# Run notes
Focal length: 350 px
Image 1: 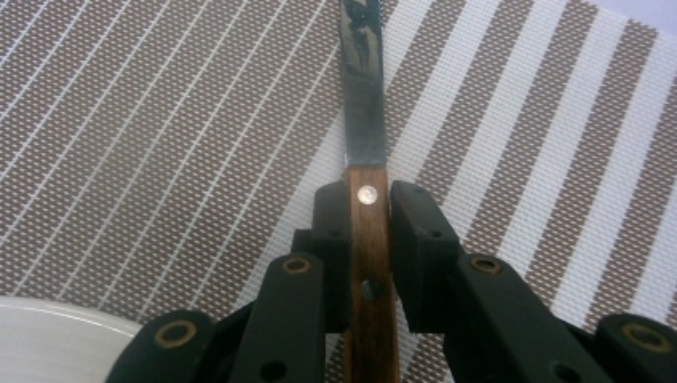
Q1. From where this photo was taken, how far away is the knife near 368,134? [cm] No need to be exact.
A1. It's 10 cm away.

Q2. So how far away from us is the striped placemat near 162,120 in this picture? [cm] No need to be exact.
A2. 12 cm.

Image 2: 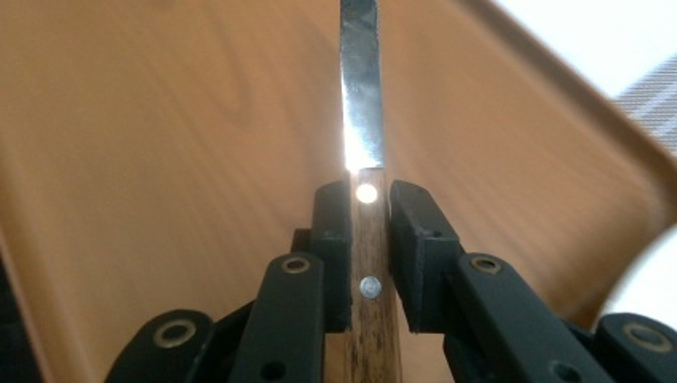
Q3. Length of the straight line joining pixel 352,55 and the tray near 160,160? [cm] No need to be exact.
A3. approx 12 cm

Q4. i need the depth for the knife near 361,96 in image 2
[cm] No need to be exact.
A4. About 10 cm.

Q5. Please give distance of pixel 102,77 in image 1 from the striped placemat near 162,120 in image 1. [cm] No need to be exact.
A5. ~3 cm

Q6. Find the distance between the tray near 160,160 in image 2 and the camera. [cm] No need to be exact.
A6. 18 cm.

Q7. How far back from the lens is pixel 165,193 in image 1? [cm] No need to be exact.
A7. That's 12 cm.

